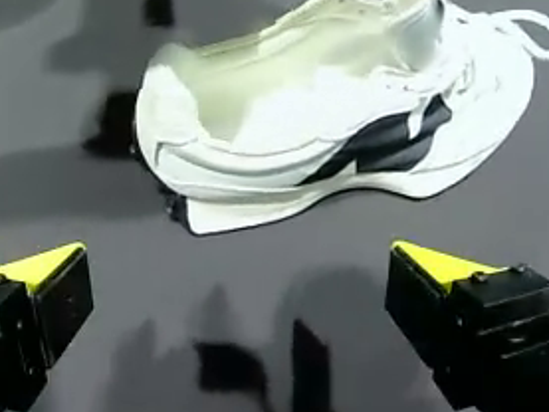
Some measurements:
lens-to-surface at (x=40, y=238) distance (cm) = 26.8
lens-to-white shoe at (x=329, y=109) distance (cm) = 19.8
lens-to-surface at (x=169, y=68) distance (cm) = 17.6
lens-to-surface at (x=153, y=341) distance (cm) = 24.9
lens-to-surface at (x=468, y=6) distance (cm) = 35.2
lens-to-surface at (x=4, y=183) distance (cm) = 28.2
true distance the surface at (x=468, y=6) to the surface at (x=40, y=238) (cm) = 43.1
